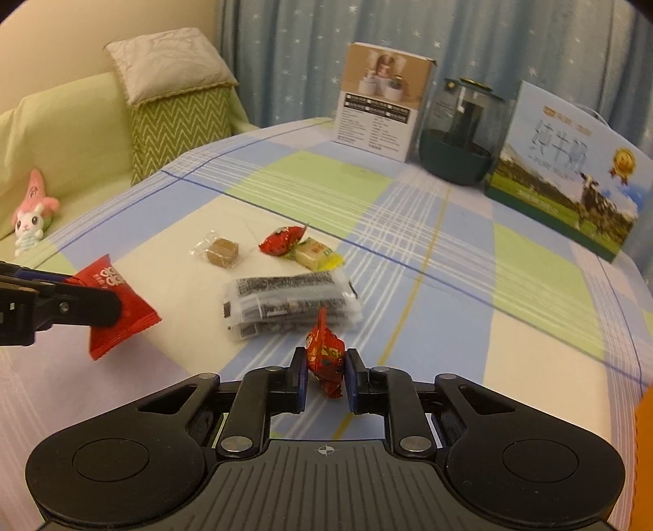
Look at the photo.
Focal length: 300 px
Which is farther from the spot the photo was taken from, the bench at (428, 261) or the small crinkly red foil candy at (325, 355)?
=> The bench.
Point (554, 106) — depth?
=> 0.291 metres.
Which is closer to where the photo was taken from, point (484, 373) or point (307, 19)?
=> Point (484, 373).
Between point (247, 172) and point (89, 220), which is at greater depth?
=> Point (247, 172).
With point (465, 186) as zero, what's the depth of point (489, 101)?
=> -0.090 metres.
